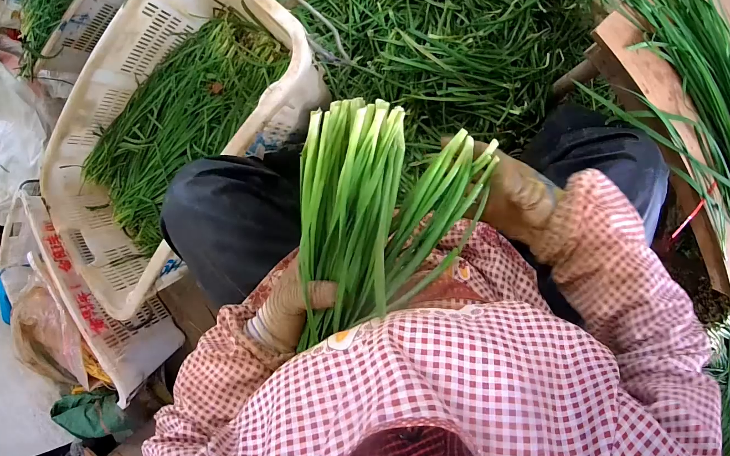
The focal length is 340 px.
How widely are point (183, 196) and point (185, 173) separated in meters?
0.032

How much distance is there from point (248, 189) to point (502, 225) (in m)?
0.298

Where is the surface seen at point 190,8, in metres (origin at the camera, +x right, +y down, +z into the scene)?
(-0.411, -0.502, 0.590)

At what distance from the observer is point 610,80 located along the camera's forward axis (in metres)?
0.382

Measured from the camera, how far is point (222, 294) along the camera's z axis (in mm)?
366

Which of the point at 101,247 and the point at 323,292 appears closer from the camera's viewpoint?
the point at 323,292

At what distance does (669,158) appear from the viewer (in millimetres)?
340

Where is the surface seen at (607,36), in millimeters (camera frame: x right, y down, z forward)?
(322, -244, 308)

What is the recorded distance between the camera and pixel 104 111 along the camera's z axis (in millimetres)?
637

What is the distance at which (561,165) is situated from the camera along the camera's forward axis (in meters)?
0.366

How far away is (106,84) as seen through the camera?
584 mm

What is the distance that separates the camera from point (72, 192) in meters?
0.656

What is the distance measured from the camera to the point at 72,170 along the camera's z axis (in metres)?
0.642

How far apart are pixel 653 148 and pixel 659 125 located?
85 mm

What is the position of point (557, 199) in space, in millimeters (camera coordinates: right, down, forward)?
(176, -23, 275)

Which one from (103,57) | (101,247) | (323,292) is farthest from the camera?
(101,247)

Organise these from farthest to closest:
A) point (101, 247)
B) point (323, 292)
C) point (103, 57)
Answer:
point (101, 247)
point (103, 57)
point (323, 292)

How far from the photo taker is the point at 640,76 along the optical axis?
30.7 cm

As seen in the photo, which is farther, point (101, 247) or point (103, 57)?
point (101, 247)

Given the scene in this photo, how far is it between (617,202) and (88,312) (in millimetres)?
1066

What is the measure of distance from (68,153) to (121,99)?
0.667 ft

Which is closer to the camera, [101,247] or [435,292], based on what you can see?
[435,292]

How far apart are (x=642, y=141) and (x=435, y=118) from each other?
448 mm
